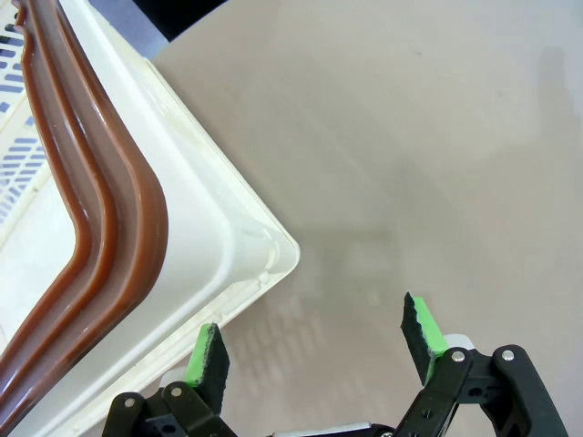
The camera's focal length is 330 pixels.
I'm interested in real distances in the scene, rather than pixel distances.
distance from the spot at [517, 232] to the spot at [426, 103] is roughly 13.1 centimeters
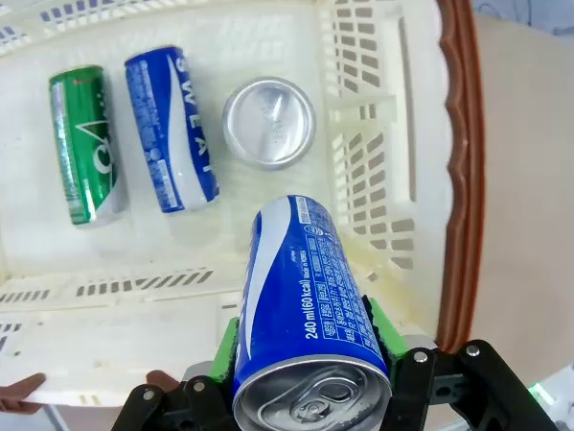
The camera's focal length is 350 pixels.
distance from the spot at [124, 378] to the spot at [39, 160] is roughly 24.6 centimeters
